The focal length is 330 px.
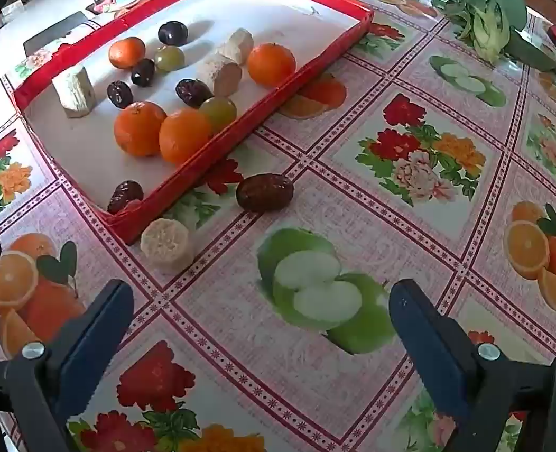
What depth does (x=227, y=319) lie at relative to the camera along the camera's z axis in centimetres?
16.0

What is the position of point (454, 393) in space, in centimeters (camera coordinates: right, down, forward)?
(4.5, 4.4, 6.6)

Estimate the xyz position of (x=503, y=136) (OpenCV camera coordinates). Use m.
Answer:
(0.196, -0.070, 0.222)

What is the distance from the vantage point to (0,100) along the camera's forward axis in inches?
8.97

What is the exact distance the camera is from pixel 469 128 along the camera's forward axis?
0.735 ft

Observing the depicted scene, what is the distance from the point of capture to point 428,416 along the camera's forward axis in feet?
0.449

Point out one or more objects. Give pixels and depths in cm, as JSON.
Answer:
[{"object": "leafy green vegetable", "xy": [489, 15], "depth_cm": 26.2}, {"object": "dark date", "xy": [265, 193], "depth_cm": 17.9}, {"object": "red-rimmed tray", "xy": [317, 67], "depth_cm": 22.7}]

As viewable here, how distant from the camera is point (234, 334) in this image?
0.515 ft

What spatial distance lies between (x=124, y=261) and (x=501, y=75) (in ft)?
1.265

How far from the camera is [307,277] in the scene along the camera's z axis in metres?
0.172

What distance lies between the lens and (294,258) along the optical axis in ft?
0.581

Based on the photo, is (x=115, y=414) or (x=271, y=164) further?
(x=271, y=164)

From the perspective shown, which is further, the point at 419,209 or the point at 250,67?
the point at 250,67

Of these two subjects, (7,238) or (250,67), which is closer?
(7,238)

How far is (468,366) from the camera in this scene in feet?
0.220

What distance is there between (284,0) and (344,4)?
7.5 cm

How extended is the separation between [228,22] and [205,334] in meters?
0.288

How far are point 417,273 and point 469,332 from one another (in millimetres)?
49
